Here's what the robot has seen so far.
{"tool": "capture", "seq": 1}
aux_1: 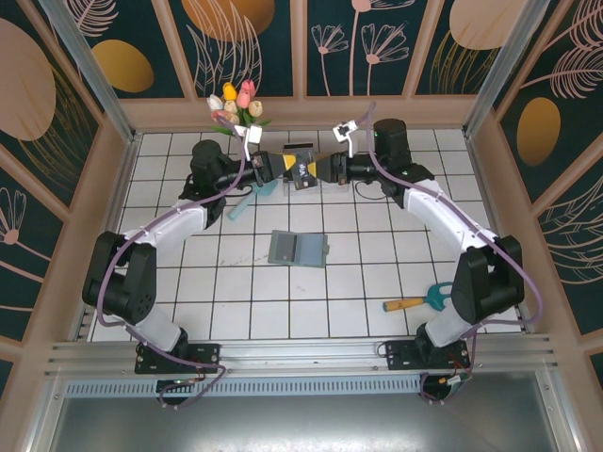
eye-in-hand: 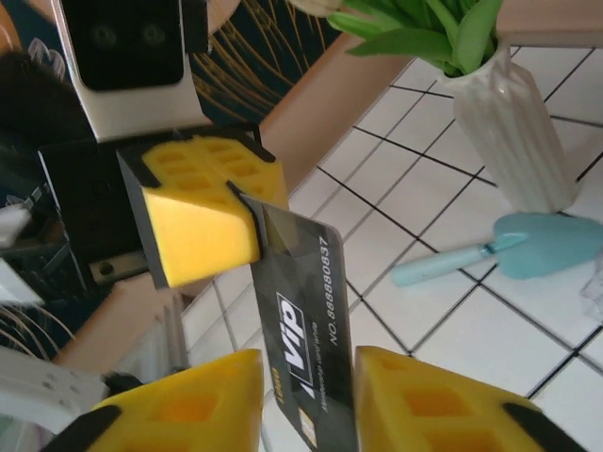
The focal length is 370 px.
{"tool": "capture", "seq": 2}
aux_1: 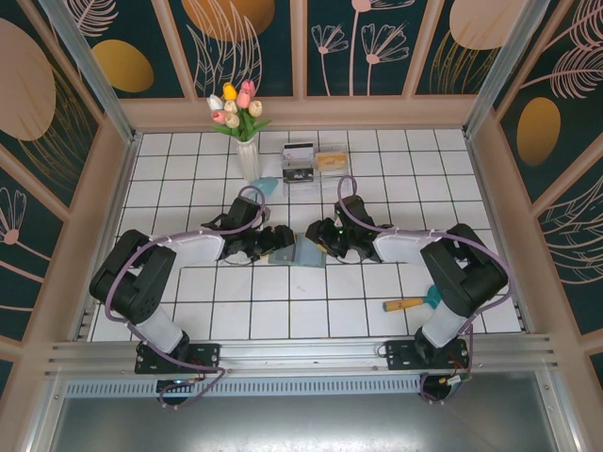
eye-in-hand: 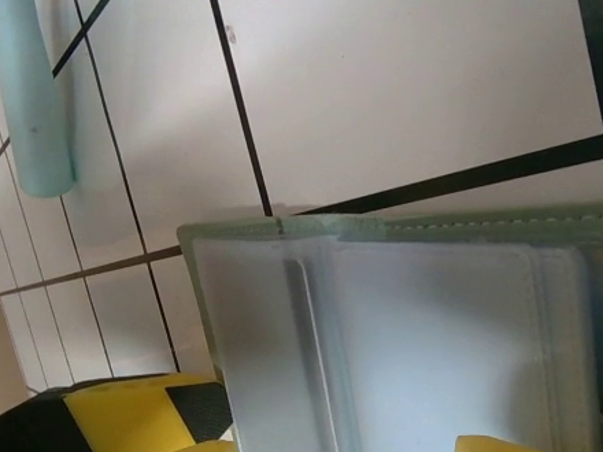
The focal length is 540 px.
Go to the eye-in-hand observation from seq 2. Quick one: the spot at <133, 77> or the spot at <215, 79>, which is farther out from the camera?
The spot at <133, 77>.
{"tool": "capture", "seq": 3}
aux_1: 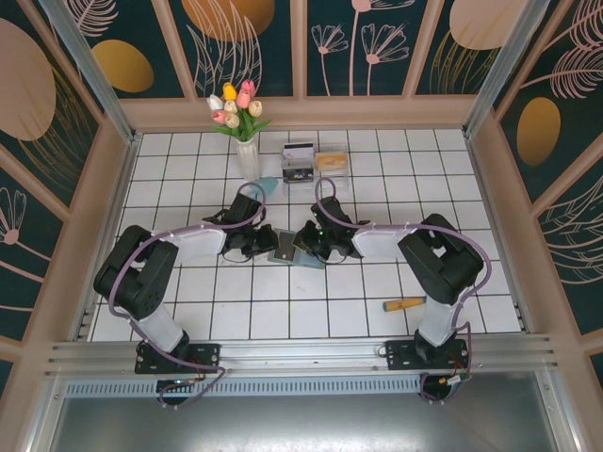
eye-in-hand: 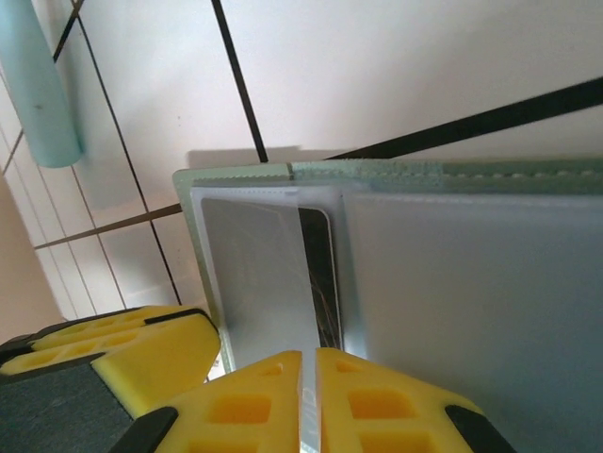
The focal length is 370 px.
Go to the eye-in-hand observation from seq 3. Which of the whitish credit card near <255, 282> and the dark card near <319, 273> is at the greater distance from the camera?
The whitish credit card.
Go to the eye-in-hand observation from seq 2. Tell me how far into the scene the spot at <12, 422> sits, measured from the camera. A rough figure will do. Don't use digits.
One hundred ninety-seven millimetres.
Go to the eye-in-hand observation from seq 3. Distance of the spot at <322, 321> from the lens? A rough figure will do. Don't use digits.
One hundred five millimetres.
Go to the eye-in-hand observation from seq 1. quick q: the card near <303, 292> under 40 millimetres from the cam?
No.
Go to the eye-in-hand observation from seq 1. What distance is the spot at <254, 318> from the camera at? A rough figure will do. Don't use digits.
Five hundred eighty-one millimetres.
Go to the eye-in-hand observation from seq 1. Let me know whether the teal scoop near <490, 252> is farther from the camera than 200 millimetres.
Yes.
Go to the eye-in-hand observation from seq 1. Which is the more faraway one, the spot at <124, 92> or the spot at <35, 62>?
The spot at <35, 62>.
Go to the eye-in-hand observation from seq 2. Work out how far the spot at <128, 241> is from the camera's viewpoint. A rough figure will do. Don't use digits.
Two hundred fifty-four millimetres.
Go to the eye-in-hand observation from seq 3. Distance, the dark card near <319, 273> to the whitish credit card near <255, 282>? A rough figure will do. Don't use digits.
Thirty-one millimetres.
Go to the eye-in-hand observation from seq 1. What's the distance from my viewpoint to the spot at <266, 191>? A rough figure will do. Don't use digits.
One hundred twenty-two millimetres.
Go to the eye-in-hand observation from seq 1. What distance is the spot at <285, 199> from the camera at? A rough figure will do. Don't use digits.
One hundred thirty-six millimetres.
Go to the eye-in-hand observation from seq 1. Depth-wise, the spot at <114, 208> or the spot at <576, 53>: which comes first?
The spot at <114, 208>.
